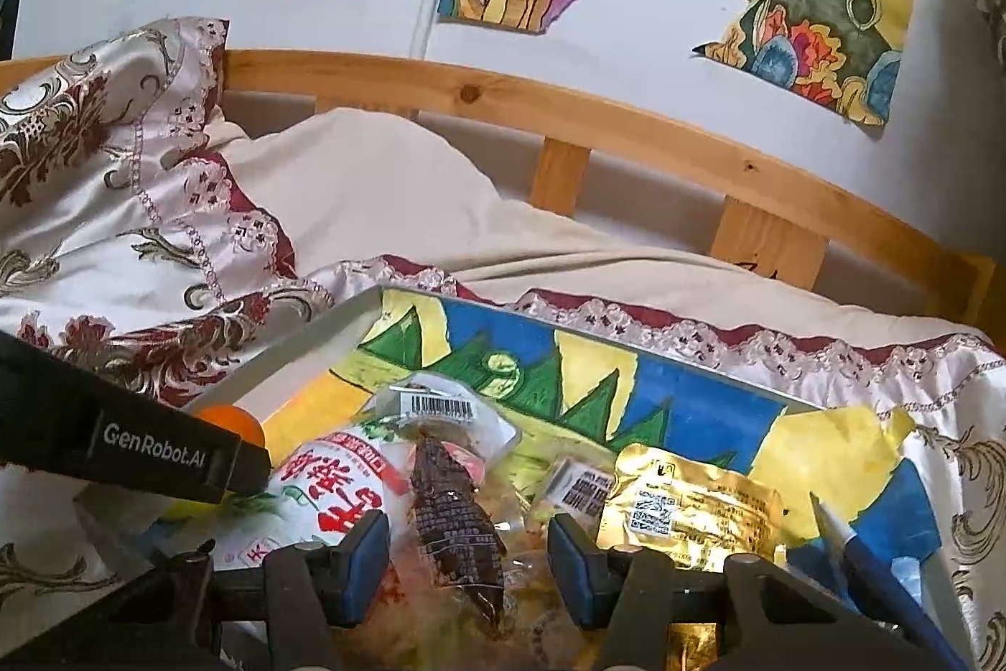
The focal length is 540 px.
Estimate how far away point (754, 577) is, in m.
0.080
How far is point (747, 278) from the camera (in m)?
0.416
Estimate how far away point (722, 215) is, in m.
0.461
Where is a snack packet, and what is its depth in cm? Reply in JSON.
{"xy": [455, 526], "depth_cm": 14.5}
